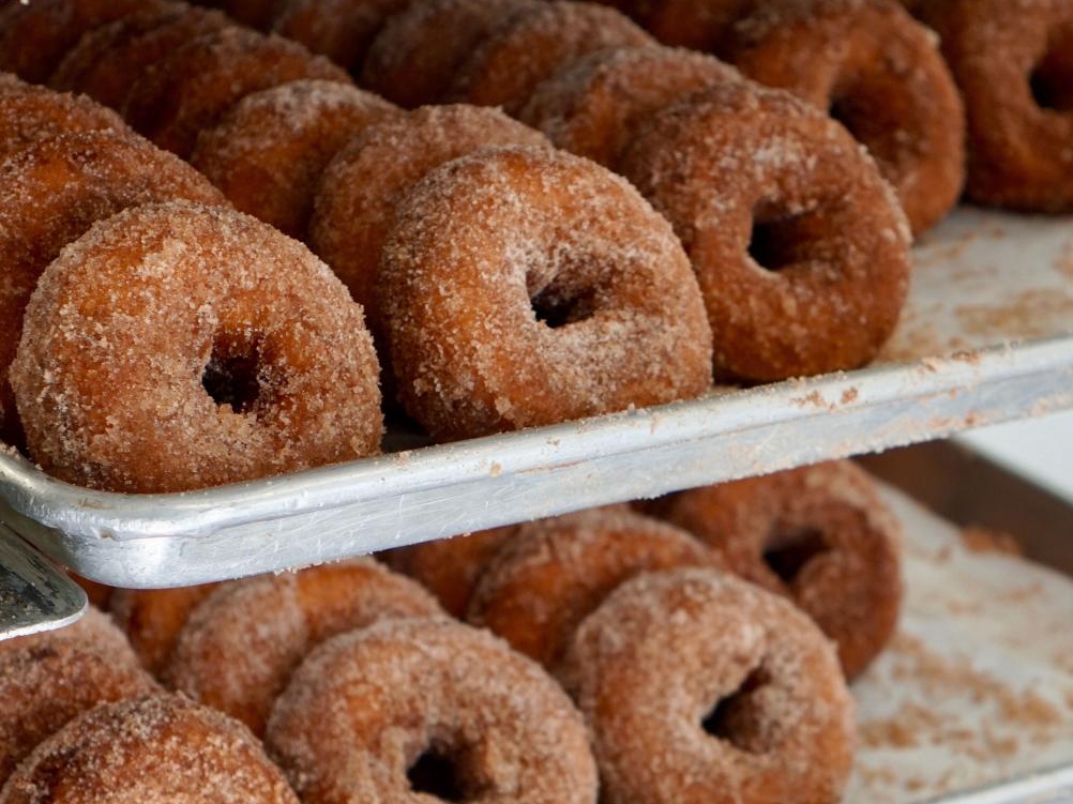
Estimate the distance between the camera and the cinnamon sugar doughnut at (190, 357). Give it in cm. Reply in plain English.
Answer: That's 83 centimeters.
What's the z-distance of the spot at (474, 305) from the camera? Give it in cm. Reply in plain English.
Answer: Roughly 89 centimeters.
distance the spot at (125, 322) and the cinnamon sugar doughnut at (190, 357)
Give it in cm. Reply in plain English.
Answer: They're about 2 centimeters apart.
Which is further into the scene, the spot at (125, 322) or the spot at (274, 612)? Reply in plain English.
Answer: It's the spot at (274, 612).
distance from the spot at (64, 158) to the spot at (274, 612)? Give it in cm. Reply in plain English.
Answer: Roughly 17 centimeters in a straight line.
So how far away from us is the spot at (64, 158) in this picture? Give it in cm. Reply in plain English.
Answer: Maybe 89 centimeters.
